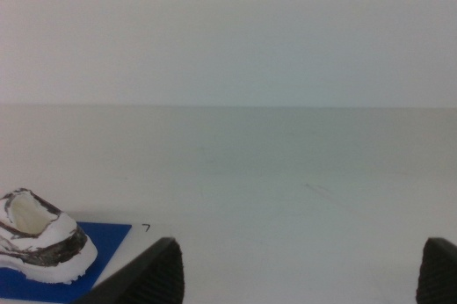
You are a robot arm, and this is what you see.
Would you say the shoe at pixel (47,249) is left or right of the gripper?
I'd say left.
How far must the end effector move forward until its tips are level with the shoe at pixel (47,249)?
Something like 19 centimetres.
